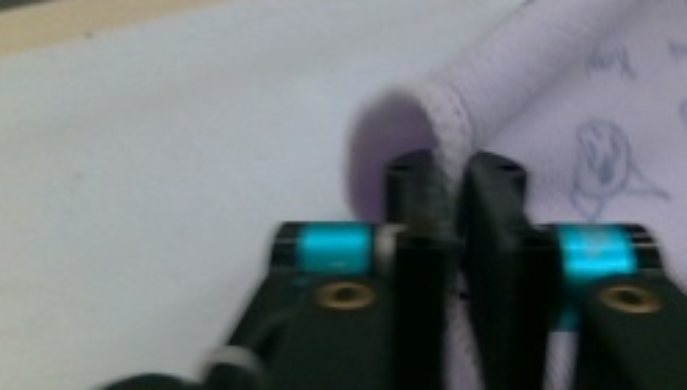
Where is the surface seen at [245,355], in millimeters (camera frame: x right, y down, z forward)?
(-10, 17, 67)

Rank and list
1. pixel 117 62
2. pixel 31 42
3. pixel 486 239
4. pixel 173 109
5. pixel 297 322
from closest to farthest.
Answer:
pixel 297 322 → pixel 486 239 → pixel 173 109 → pixel 117 62 → pixel 31 42

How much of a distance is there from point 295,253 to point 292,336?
0.067 feet

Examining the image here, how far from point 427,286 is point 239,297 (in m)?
0.131

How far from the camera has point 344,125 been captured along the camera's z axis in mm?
262

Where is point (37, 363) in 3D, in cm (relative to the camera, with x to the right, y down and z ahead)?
(-8.7, 4.8, 18.1)

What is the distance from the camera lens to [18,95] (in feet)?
0.861

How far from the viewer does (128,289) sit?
0.200m

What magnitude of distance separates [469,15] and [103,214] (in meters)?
0.224

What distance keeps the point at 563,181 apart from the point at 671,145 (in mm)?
44

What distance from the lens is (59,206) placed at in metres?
0.222

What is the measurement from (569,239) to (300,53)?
0.782 ft

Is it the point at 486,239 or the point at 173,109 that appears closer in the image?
the point at 486,239

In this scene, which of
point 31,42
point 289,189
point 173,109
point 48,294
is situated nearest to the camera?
point 48,294

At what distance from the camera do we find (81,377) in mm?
179

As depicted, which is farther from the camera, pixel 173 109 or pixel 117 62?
pixel 117 62

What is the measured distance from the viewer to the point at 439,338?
0.264 feet

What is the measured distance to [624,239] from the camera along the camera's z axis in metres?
0.078

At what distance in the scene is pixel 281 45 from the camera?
11.90 inches

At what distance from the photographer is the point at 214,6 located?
0.322 m

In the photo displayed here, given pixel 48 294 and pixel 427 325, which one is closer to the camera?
pixel 427 325

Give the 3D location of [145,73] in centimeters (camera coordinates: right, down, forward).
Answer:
(-8.9, -5.6, 27.9)

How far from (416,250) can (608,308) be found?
0.96 inches
